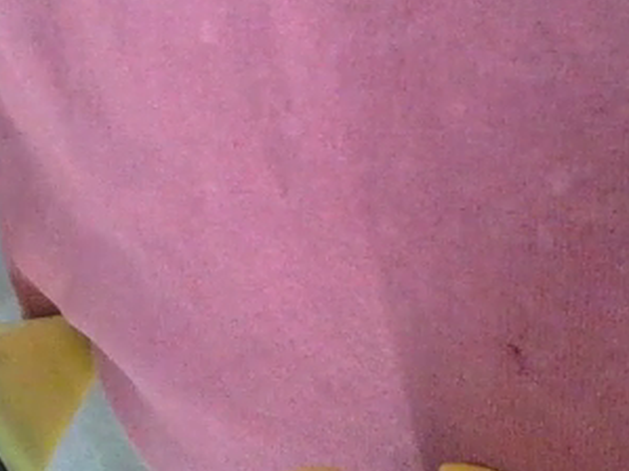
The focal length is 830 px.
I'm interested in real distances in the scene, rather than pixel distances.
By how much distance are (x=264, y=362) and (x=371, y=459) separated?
2.7 cm

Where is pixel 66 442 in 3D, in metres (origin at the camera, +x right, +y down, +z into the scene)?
(-0.076, 0.064, 0.265)

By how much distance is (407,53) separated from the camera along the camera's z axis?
0.297ft

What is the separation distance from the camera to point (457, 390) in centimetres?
9.6

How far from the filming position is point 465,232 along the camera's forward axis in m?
0.089

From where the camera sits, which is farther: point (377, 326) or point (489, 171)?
point (377, 326)

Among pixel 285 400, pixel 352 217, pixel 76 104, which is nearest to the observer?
pixel 352 217

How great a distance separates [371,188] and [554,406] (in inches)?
1.34

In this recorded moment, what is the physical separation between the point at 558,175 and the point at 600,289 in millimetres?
12

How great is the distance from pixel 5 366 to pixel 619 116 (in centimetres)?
15.1

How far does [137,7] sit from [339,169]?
0.196ft

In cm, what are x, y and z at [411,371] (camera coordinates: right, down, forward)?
(1.2, 1.7, 10.2)

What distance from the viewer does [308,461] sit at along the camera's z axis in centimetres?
12.8

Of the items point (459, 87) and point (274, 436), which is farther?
point (274, 436)

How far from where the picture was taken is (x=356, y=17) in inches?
3.76

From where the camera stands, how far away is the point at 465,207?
0.089 metres

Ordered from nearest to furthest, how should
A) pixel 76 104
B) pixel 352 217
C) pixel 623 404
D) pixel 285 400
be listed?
pixel 623 404
pixel 352 217
pixel 285 400
pixel 76 104

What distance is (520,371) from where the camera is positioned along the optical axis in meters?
0.087

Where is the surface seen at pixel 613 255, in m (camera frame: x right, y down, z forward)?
(0.028, 0.002, 0.075)

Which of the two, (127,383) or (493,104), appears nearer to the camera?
(493,104)

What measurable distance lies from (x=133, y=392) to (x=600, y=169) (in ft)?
0.467

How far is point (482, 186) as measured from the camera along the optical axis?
3.40 inches

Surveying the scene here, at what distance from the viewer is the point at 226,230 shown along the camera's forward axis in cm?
13.5
